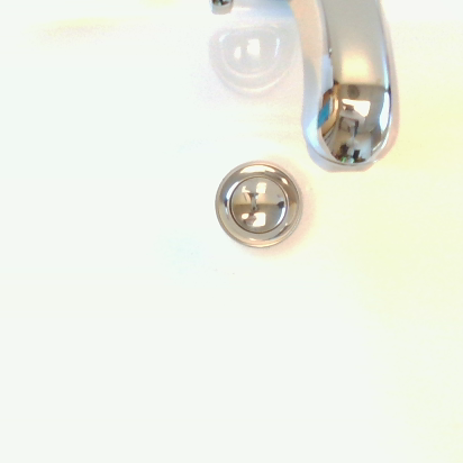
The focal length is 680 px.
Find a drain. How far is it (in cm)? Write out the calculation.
Location: (259, 203)
Edge pixels: (228, 175), (288, 235)
Size in pixels = √((288 − 228)² + (235 − 175)²) = 85 px
Physical size ≈ 4.9 cm
Depth = focal length × physical size / size in pixels = 680 × 4.9 / 85 = 39.2 cm
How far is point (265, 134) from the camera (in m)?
0.400
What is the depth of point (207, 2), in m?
0.402
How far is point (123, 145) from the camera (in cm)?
40.1
